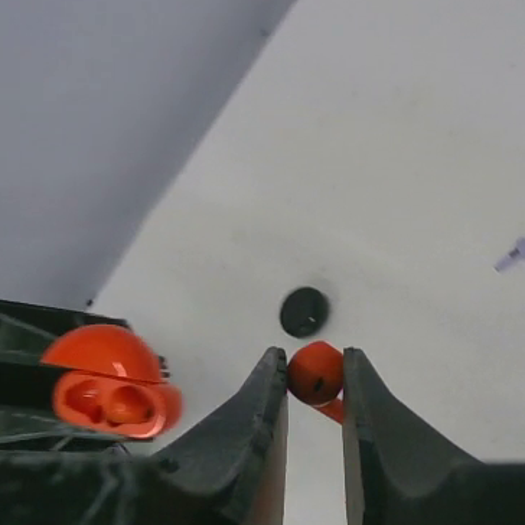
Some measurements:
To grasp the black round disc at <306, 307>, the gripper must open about 4.6 cm.
